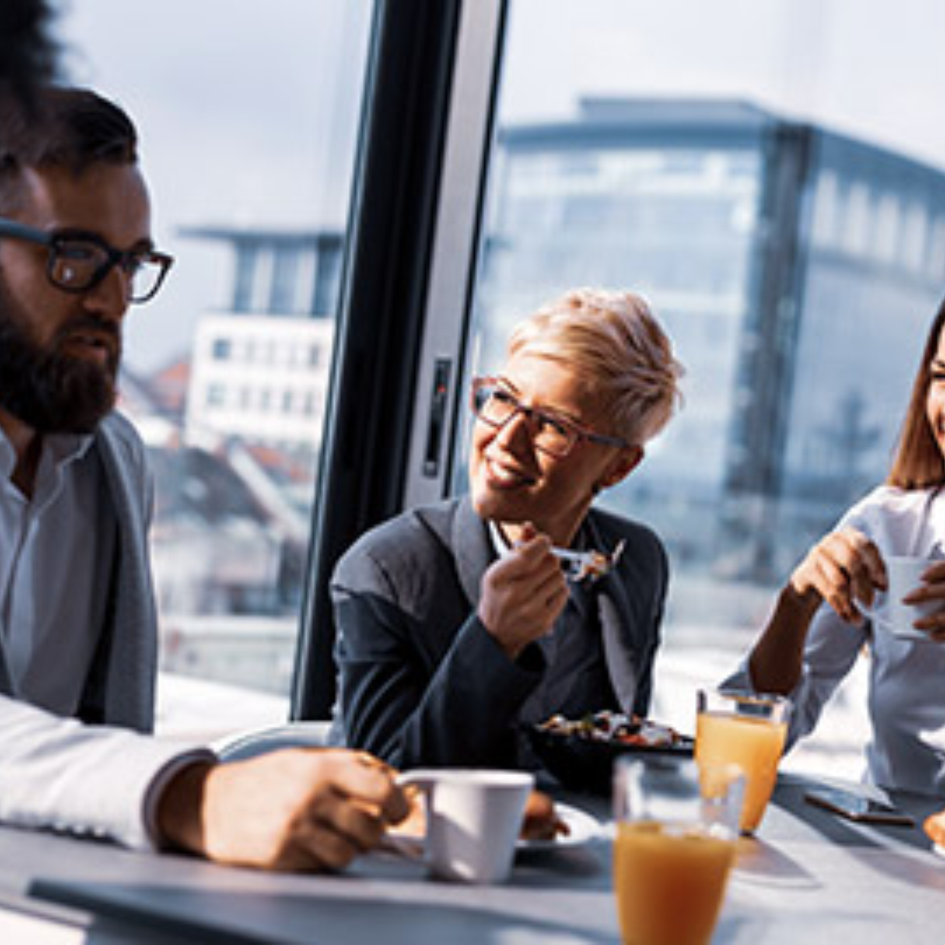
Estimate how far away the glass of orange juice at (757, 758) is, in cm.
154.5
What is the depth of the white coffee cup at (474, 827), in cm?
119.4
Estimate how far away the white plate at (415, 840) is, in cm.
133.3
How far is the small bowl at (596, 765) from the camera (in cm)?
159.1
